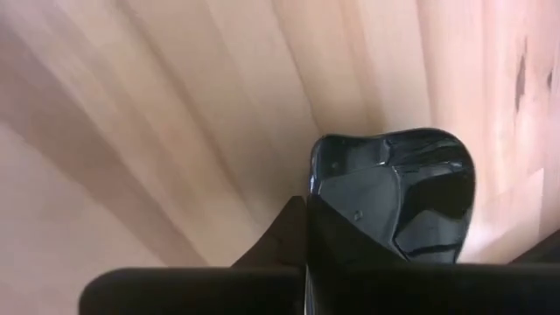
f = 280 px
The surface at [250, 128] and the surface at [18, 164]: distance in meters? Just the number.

0.071

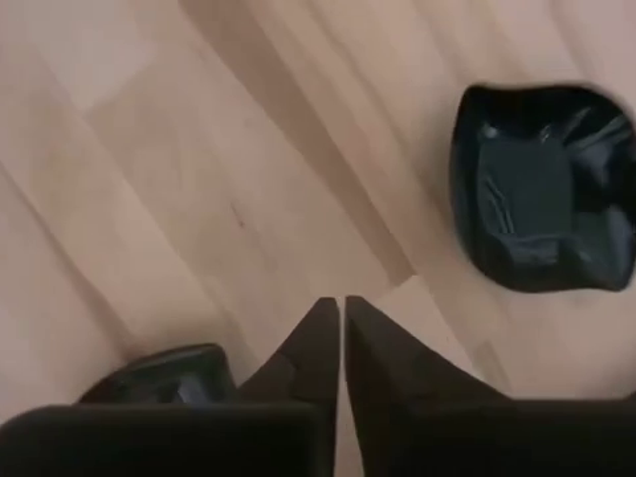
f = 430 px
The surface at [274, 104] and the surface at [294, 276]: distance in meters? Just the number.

0.083

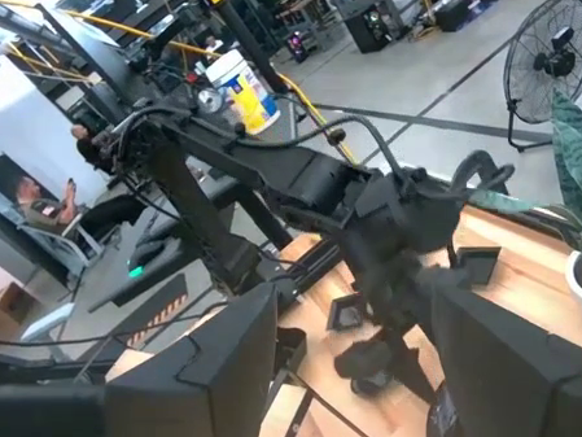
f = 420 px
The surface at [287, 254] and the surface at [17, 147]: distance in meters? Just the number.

5.378

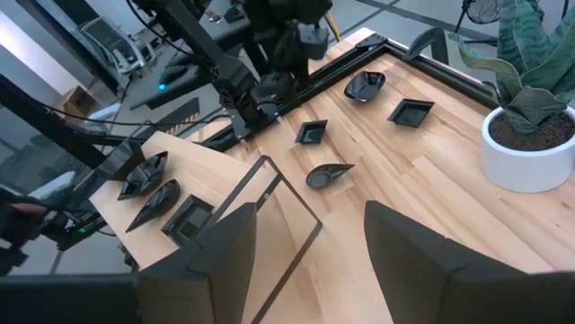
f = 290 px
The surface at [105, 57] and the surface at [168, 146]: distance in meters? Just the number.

3.924

